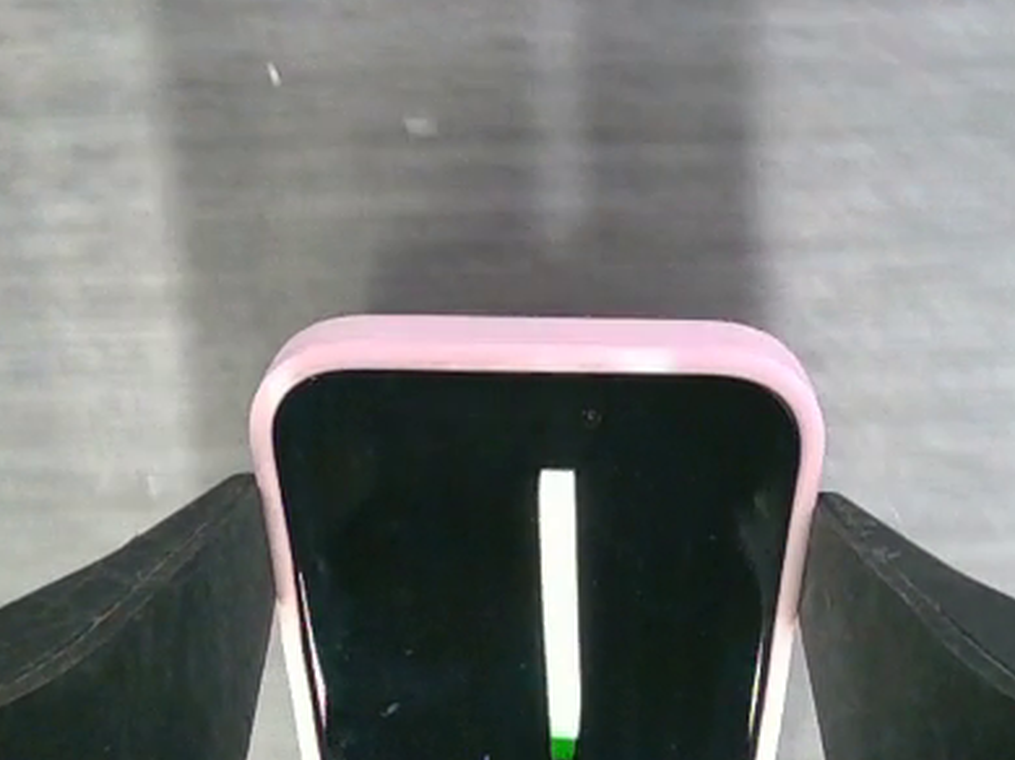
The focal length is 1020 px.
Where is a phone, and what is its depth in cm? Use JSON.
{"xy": [537, 521], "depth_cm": 13.7}
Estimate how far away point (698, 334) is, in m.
0.13
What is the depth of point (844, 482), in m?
0.17
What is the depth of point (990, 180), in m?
0.15
